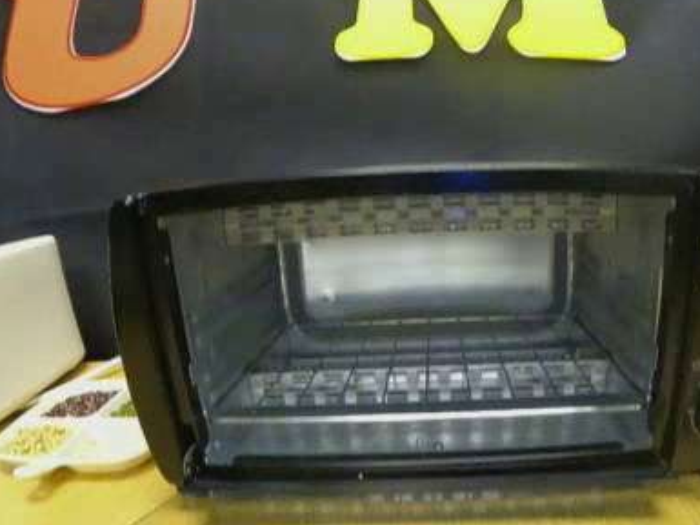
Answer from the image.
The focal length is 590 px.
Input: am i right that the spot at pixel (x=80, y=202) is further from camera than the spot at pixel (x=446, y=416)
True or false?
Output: true
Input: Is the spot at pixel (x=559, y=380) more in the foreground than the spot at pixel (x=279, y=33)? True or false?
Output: true
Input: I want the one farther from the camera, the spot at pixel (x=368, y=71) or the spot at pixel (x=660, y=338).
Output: the spot at pixel (x=368, y=71)
